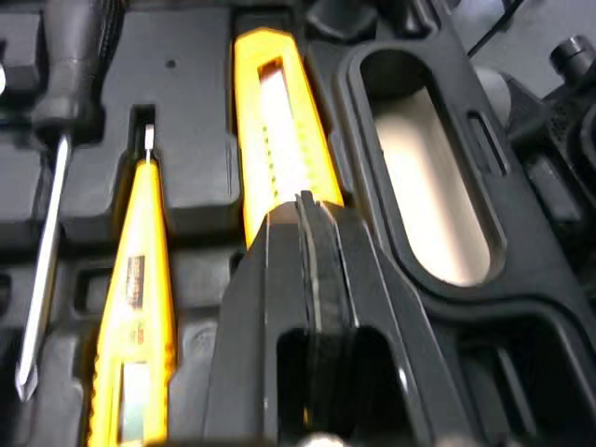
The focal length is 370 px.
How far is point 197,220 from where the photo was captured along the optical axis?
0.100 meters

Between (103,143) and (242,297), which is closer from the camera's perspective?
(242,297)

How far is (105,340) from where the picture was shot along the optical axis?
83 mm

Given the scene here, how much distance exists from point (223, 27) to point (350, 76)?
0.054 metres

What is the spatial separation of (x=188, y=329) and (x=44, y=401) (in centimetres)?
3.3

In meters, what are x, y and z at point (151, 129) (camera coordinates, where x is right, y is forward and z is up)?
(-0.046, 0.114, 0.029)

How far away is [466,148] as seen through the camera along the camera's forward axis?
11.2 cm

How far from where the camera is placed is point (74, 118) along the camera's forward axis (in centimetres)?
11.0

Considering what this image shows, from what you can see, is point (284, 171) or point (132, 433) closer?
point (132, 433)

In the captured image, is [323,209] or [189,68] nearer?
[323,209]

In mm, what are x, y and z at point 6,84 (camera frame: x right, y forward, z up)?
(-97, 121, 46)

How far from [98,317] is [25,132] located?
7.0 cm

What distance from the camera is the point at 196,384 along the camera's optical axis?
80mm

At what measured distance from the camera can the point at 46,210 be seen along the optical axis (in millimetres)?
99

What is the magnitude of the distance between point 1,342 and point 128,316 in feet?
0.104

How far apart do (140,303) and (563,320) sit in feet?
0.334

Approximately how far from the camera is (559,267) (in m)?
0.092

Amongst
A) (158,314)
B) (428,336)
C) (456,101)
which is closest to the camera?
(428,336)

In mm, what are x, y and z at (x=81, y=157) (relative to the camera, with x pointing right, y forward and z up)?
(-63, 104, 19)

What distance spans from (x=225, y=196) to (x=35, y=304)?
0.174ft

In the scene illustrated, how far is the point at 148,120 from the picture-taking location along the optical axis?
0.387 ft

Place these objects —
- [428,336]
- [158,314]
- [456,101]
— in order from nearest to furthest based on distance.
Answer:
[428,336]
[158,314]
[456,101]

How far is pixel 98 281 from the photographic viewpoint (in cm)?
9.9
